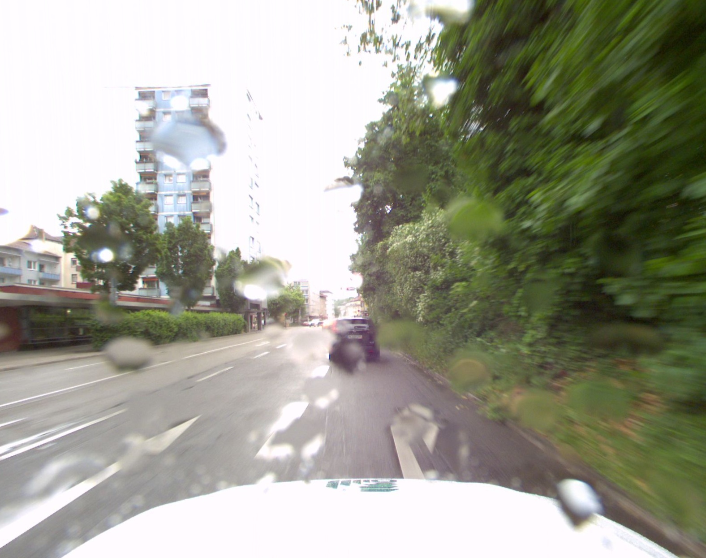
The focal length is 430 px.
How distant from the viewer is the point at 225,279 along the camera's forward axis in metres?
51.4

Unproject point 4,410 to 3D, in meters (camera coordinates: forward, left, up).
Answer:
(7.49, 6.09, -2.28)

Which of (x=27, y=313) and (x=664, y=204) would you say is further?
(x=27, y=313)

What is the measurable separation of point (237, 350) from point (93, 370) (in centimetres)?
783

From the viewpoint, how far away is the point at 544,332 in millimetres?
6026

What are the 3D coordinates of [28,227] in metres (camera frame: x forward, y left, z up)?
(72.31, 52.96, 8.01)

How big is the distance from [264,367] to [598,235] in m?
10.5

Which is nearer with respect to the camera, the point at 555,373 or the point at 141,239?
the point at 555,373

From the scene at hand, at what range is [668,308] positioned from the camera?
3.66 m

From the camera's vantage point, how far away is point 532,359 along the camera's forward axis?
20.5 feet

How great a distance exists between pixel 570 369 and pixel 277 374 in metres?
7.83

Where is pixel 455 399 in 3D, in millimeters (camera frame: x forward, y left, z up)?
(7950, -1926, -2227)

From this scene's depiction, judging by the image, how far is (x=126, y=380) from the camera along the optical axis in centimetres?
1119

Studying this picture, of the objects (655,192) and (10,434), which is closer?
(655,192)

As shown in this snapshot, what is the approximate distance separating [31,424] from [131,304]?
90.9ft

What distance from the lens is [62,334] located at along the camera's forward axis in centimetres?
2718

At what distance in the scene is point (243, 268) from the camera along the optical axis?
55.4 m

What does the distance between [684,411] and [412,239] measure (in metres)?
11.2

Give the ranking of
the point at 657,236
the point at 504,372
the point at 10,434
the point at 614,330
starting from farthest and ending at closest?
the point at 504,372
the point at 10,434
the point at 614,330
the point at 657,236

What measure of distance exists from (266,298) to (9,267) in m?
35.2

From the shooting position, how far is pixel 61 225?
25335 mm

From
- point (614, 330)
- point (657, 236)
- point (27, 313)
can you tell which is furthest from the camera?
point (27, 313)

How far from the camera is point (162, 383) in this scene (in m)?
10.5
